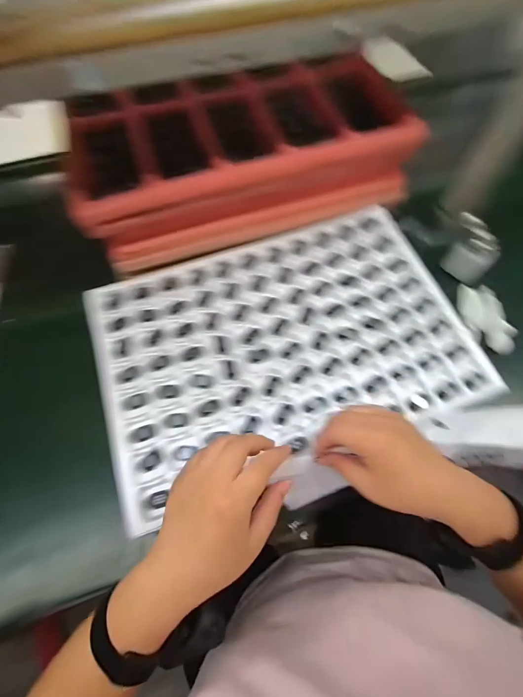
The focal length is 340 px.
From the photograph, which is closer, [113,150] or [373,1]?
[373,1]

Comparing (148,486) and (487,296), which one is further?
(487,296)

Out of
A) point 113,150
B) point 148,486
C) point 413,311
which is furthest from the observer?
point 413,311

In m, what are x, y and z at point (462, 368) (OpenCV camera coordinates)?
(0.283, 0.028, 0.479)

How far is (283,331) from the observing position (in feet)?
1.645

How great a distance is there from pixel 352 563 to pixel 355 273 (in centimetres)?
42.1

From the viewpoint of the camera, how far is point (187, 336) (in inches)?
19.64

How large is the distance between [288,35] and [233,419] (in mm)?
409

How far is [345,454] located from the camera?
12.31 inches

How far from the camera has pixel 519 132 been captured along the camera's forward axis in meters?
0.503

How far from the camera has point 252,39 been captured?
0.316 metres

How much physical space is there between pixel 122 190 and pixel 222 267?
0.177 m

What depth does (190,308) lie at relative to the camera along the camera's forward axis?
518 mm

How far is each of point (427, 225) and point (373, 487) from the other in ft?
1.768

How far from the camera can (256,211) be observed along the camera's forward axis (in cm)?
55.4

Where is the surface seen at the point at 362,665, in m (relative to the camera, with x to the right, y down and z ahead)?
(0.074, 0.230, 0.247)

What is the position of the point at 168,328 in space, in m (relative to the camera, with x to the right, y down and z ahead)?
(-0.137, -0.030, 0.503)

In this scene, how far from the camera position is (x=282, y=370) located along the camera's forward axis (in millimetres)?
472

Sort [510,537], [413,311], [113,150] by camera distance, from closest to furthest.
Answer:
[510,537] < [113,150] < [413,311]

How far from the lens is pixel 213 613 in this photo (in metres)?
0.301

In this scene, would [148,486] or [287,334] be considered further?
[287,334]

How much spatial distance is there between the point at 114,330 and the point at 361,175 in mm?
439

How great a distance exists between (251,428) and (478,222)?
1.577 ft
